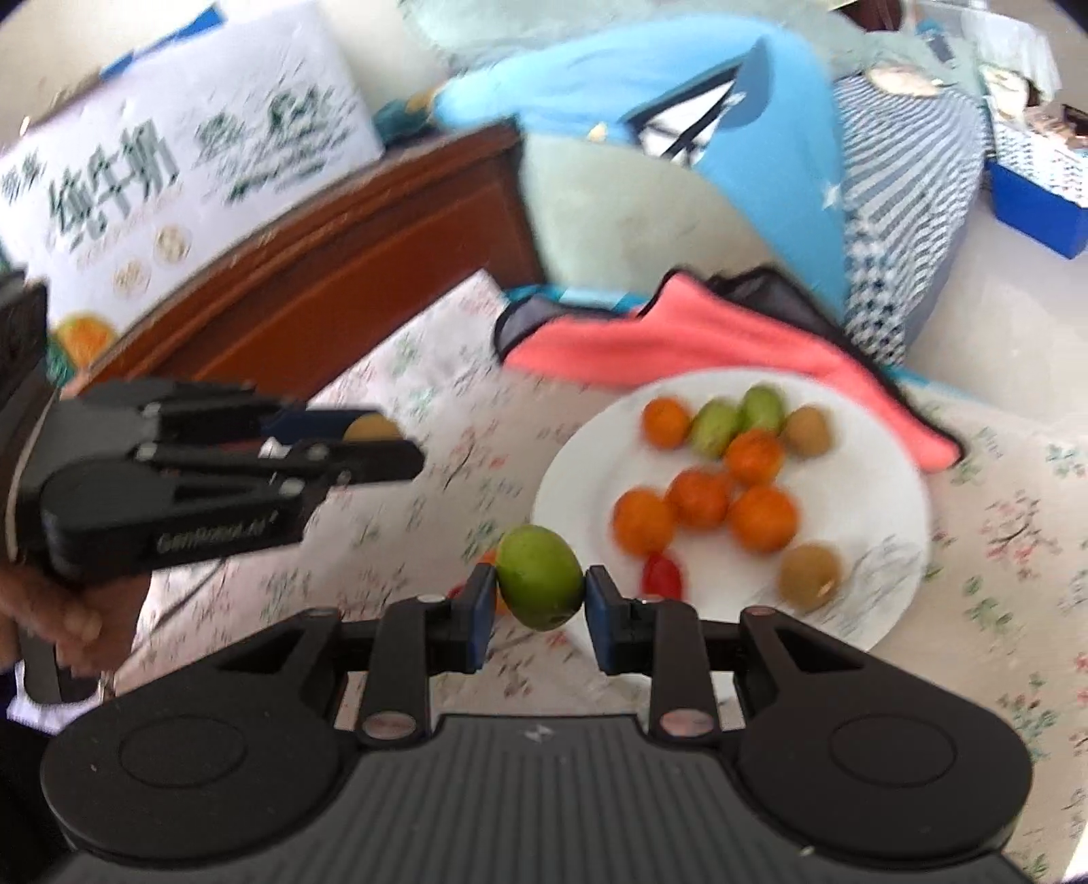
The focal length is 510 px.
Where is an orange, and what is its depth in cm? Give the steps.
Pixel: (644, 523)
Endpoints: (618, 499), (666, 547)
Size in the image = √((666 - 618)² + (547 - 499)²) = 68 px
True size ≈ 3.2 cm
Distance = focal length × true size / size in the image = 510 × 3.2 / 68 = 24.0 cm
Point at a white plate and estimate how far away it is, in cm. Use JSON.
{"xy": [863, 498], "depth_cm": 21.5}
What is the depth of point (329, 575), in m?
0.29
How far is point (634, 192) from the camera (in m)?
0.37
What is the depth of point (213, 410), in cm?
18.2
